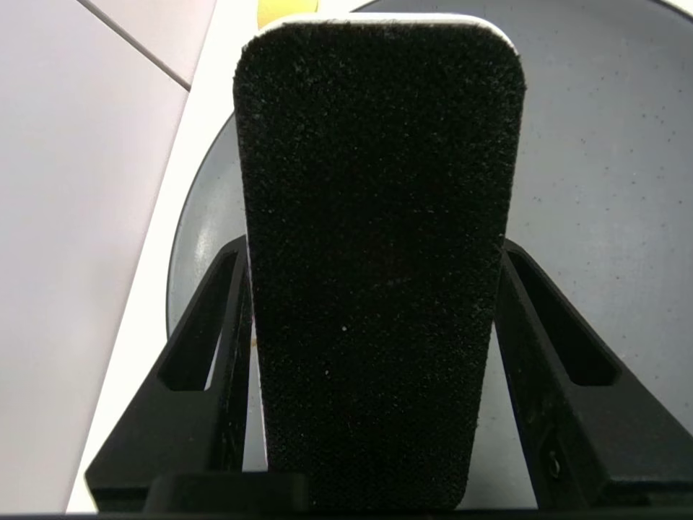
Of the surface at (x=130, y=192) and the surface at (x=128, y=490), the more distant from the viewpoint is the surface at (x=130, y=192).
Of the pair the surface at (x=22, y=179) and the surface at (x=644, y=306), the one farther out is the surface at (x=22, y=179).
The actual distance between the surface at (x=22, y=179) and the surface at (x=32, y=225) is close to 0.024 m.
The vector from the surface at (x=128, y=490) to the surface at (x=110, y=228) has a length of 0.236 m.
From the camera's viewpoint, the farther of the surface at (x=32, y=225) and the surface at (x=540, y=170) is the surface at (x=32, y=225).
The range from the camera to the surface at (x=110, y=228) is 0.267 m.
As the crow flies, the surface at (x=130, y=192) to the surface at (x=644, y=306) is 0.263 m.
